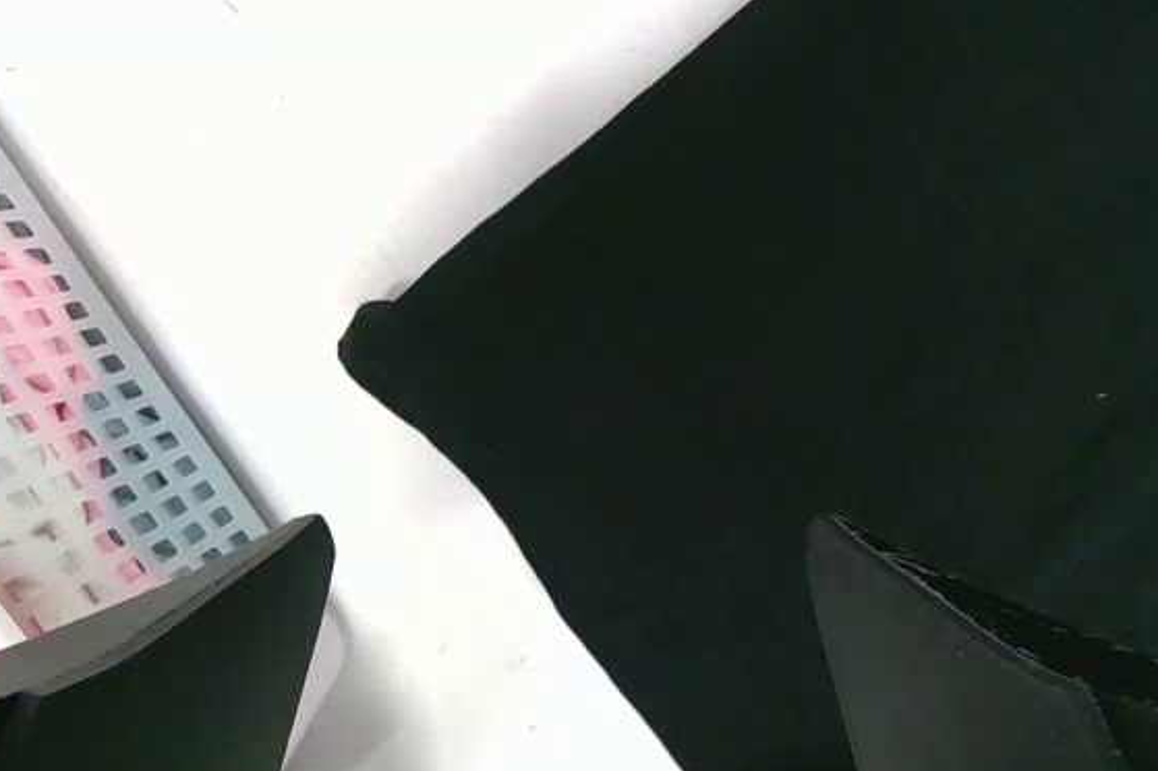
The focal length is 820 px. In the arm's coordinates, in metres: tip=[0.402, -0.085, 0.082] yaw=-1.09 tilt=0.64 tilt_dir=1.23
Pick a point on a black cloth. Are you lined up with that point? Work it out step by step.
Black cloth: at (889, 270)
Going straight down, the gripper lands at: (690, 407)
Gap right in the picture ≈ 0.042 m
Gap up in the picture ≈ 0.039 m
Picture right, in the arm's axes = (cos(yaw), sin(yaw)) = (cos(-1.09), sin(-1.09)) = (0.462, -0.887)
Picture up, in the arm's axes = (-sin(yaw), cos(yaw)) = (0.887, 0.462)
Move = gap right × picture right + gap up × picture up = 0.042 × (0.462, -0.887) + 0.039 × (0.887, 0.462) = (0.054, -0.019) m
Target = tip + move = (0.402, -0.085) + (0.054, -0.019) = (0.456, -0.104) m
Distance to move = √(0.054² + (-0.019)²) = 0.057 m
Lined up (within 0.02 m)? 0.057 ≥ 0.02, so no
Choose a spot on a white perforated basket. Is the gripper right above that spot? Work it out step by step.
White perforated basket: at (56, 459)
Going straight down, the gripper lands at: (690, 407)
Gap right in the picture ≈ -0.174 m
Gap up in the picture ≈ -0.026 m
Picture right, in the arm's axes = (cos(yaw), sin(yaw)) = (cos(-1.09), sin(-1.09)) = (0.462, -0.887)
Picture up, in the arm's axes = (-sin(yaw), cos(yaw)) = (0.887, 0.462)
Move = gap right × picture right + gap up × picture up = -0.174 × (0.462, -0.887) + (-0.026) × (0.887, 0.462) = (-0.103, 0.142) m
Target = tip + move = (0.402, -0.085) + (-0.103, 0.142) = (0.299, 0.057) m
Distance to move = √((-0.103)² + 0.142²) = 0.175 m
Lined up (within 0.02 m)? 0.175 ≥ 0.02, so no
